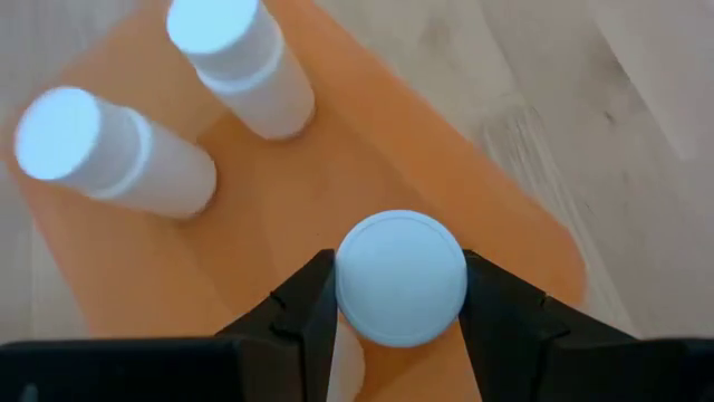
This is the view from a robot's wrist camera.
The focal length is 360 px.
I wonder if the pill bottle at [401, 275] is further away from the camera than pixel [243, 198]. True or false? False
distance from camera to pixel [146, 72] in inches? A rough figure will do. 8 in
Camera distance of the basket at [491, 212] in inches? A rough figure will do. 6 in
Pixel [39, 338] is how far from the camera in inches? A rough figure will do. 7 in
Determine the distance from the basket at [491, 212] to pixel [243, 198]. In inches, please. A rough figure will do. 5 in
Pixel [73, 240] closer than 10 in to the lens? True or false? True
What distance is there between the pill bottle at [401, 275] and pixel [243, 363] in inches? A rough figure will do. 2 in
